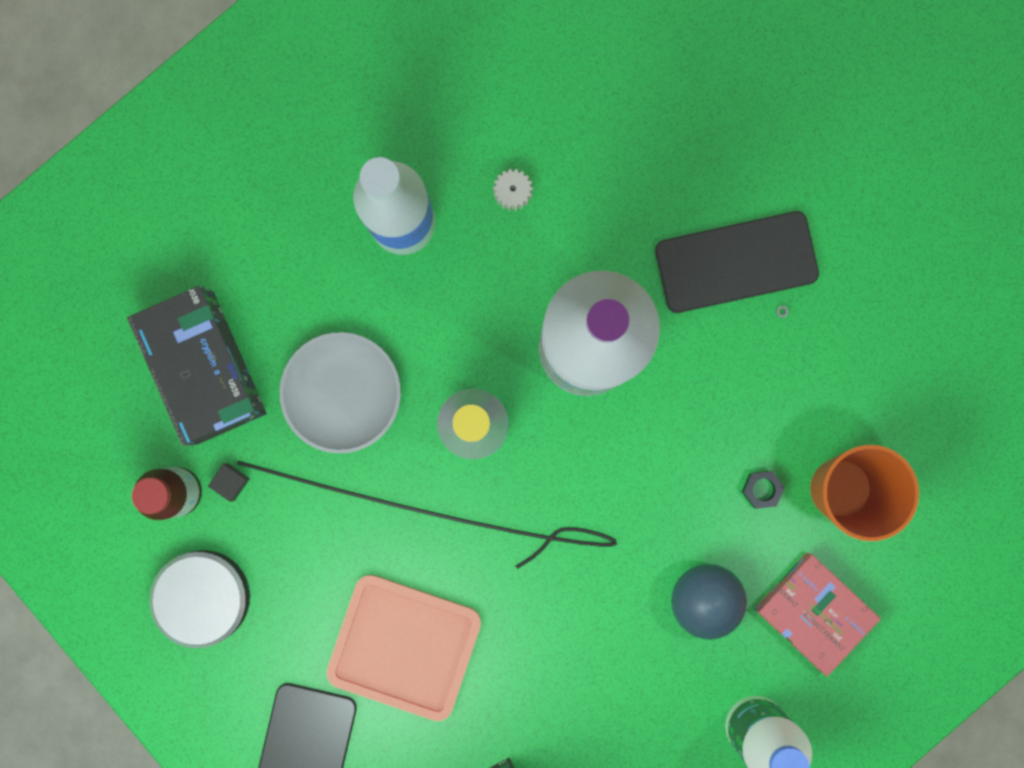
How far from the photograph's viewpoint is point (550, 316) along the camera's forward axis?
1106mm

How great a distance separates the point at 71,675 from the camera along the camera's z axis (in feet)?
7.310

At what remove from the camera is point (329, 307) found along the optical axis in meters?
1.347

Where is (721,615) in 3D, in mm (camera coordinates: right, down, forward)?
(181, 200, 1271)

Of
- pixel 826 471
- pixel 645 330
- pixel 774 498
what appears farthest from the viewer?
pixel 774 498

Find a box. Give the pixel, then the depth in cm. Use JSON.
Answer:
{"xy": [196, 365], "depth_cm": 128.2}

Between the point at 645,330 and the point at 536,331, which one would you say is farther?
the point at 536,331

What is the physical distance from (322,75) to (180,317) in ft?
0.866

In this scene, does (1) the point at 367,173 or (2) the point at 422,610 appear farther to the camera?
(2) the point at 422,610

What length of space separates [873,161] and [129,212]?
0.686 metres

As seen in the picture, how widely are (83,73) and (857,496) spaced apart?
1466mm

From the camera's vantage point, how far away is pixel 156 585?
1303mm

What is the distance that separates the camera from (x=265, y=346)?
134.6 cm

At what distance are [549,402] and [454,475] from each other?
10.9 centimetres

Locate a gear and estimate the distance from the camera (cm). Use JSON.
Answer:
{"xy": [509, 184], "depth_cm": 133.1}

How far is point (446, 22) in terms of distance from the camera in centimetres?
135.7

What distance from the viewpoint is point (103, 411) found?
1.344m

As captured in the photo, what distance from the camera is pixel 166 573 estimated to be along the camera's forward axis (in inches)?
51.32

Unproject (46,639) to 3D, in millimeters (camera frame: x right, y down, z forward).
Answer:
(-707, 388, 2230)
